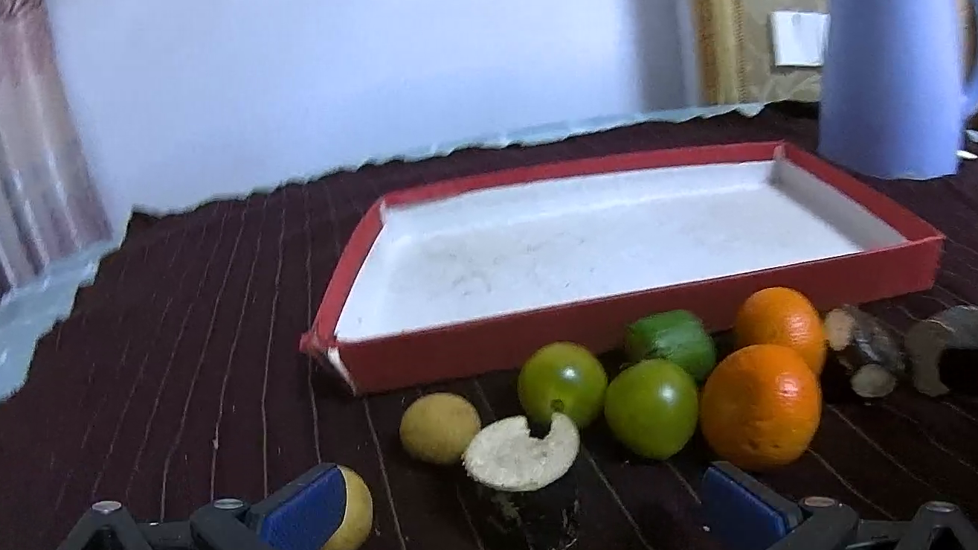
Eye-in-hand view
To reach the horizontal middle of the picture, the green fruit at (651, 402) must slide left.
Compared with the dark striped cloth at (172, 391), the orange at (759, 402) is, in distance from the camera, closer.
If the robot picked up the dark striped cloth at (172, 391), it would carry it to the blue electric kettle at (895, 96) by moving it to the right in the frame.
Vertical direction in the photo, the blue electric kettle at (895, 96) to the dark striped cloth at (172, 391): down.
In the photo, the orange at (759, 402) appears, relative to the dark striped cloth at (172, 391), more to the right.
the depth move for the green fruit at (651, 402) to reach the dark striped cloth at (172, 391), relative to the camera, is farther
